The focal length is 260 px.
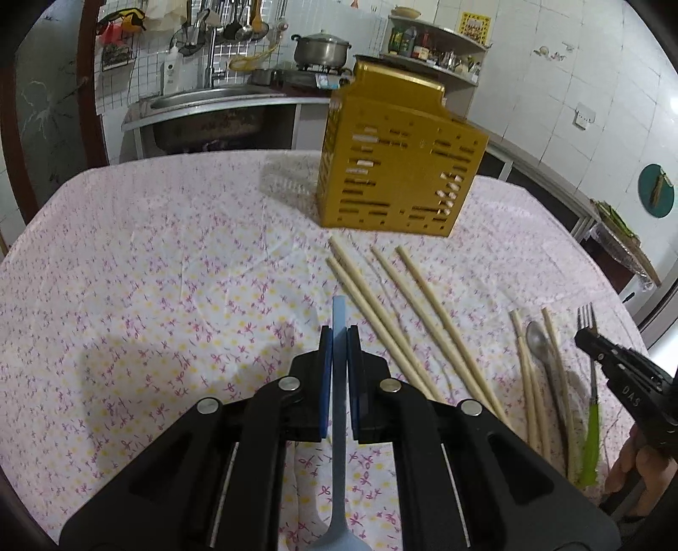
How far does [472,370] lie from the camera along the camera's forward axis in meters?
0.167

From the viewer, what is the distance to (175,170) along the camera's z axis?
0.984ft

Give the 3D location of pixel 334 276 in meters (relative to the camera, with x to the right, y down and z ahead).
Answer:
(-0.004, 0.005, 0.212)

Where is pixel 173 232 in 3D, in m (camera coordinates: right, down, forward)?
(-0.158, -0.037, 0.213)

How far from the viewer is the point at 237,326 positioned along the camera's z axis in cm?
16.4

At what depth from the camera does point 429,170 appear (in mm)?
225

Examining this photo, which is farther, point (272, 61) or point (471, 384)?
point (272, 61)

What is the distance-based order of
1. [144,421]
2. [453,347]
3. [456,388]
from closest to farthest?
[144,421] → [456,388] → [453,347]

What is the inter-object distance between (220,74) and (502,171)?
1.459 m

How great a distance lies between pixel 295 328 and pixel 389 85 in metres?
0.253

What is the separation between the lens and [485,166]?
3.882 ft

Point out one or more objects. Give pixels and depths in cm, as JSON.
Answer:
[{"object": "blue utensil", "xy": [339, 382], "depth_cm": 10.6}, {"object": "flowered table", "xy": [148, 263], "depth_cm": 18.2}, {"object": "metal spoon", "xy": [540, 343], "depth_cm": 18.8}, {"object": "yellow slotted caddy", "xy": [398, 170], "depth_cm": 22.2}]

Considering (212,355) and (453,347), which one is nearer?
(212,355)

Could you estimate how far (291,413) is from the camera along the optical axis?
67mm

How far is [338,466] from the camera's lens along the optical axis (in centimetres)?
9.1

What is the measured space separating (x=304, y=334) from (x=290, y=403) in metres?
0.101

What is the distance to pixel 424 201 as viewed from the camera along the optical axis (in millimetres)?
250

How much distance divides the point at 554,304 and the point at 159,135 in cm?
108.6
